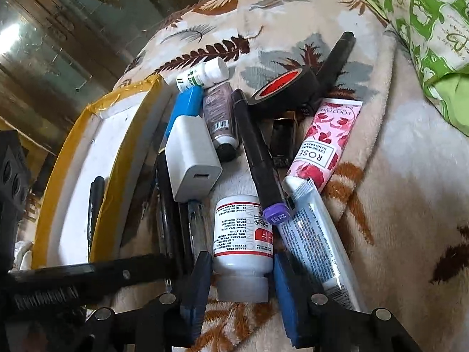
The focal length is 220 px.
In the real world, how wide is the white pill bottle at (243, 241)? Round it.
3 cm
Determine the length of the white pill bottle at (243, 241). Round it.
6 cm
